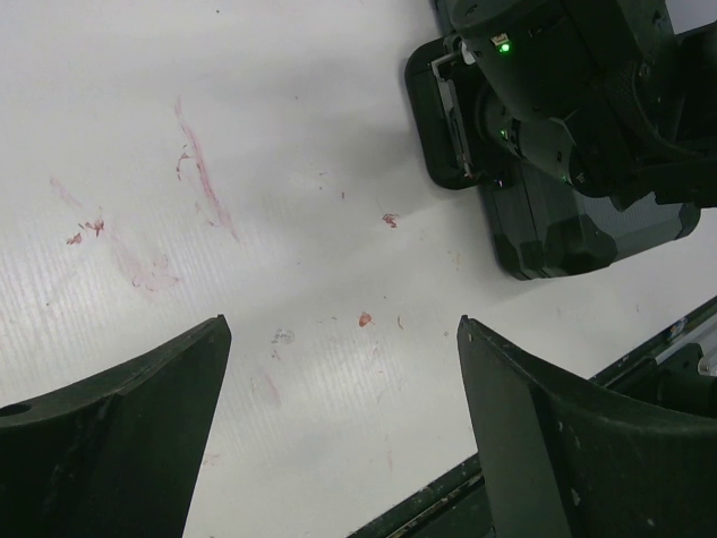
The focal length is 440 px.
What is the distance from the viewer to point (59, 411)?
0.243 ft

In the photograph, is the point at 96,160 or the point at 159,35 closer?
the point at 96,160

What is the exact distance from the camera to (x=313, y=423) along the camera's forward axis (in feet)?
1.131

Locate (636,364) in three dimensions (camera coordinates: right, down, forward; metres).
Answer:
(0.339, 0.116, 0.533)

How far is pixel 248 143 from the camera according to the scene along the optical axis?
0.345m

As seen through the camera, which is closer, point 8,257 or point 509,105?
point 509,105

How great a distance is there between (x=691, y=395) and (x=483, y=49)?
0.507 metres

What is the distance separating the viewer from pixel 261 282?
1.111 ft

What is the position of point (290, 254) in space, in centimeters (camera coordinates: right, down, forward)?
(-5.4, -1.2, 35.1)

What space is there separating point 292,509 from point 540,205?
1.040ft

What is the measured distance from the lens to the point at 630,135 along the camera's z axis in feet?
0.682

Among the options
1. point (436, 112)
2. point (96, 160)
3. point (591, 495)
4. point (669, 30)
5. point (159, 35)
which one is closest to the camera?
point (591, 495)

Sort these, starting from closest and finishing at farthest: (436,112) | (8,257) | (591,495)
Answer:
1. (591,495)
2. (8,257)
3. (436,112)

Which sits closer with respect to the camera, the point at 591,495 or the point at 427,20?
the point at 591,495

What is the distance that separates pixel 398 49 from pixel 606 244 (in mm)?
259

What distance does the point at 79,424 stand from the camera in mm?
72

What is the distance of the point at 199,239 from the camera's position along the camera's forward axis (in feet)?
1.057

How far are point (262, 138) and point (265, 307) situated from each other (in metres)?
0.133

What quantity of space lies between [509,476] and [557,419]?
0.108 feet

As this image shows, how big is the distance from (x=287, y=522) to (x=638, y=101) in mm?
344

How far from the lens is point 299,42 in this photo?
37.3cm

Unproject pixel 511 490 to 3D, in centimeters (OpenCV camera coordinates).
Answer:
(3.4, 5.0, 9.8)

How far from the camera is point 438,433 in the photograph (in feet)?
1.299
